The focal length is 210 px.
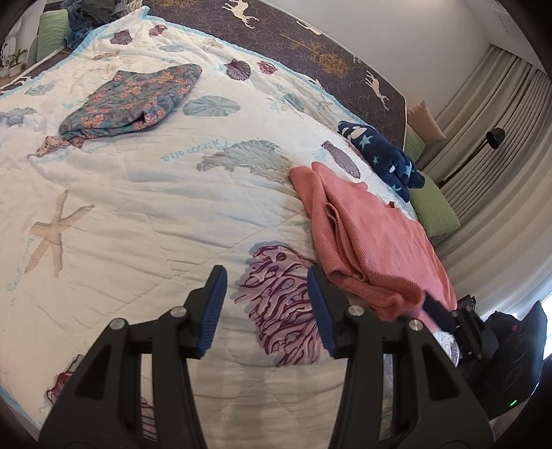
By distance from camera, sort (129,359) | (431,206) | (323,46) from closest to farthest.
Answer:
(129,359)
(323,46)
(431,206)

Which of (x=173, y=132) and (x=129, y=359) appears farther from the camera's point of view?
(x=173, y=132)

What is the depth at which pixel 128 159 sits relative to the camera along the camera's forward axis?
8.22 inches

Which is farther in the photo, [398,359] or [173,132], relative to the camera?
[173,132]

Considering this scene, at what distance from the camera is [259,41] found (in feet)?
2.52

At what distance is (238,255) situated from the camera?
0.536ft

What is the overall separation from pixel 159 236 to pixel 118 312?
0.228 feet

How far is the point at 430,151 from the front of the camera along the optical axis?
131.5 cm

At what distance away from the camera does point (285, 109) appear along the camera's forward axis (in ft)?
1.54

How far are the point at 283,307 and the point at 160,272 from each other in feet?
0.31

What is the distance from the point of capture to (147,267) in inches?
5.36

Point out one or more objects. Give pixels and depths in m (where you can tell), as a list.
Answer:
- pink knit garment (373, 241)
- navy star-patterned garment (386, 155): 0.501 m
- white sea-life quilt (155, 193): 0.184 m
- dark deer-print blanket (328, 51): 0.918 m
- folded floral garment (135, 100): 0.300 m

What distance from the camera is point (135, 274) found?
0.426 ft

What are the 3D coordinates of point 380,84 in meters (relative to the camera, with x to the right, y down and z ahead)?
(0.767, -0.908, 1.070)

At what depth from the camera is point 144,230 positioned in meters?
0.16

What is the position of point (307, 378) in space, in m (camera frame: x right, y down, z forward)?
(0.029, 0.113, 0.119)

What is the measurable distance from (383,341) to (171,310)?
8.5cm

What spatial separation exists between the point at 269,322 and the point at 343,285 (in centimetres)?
7.8
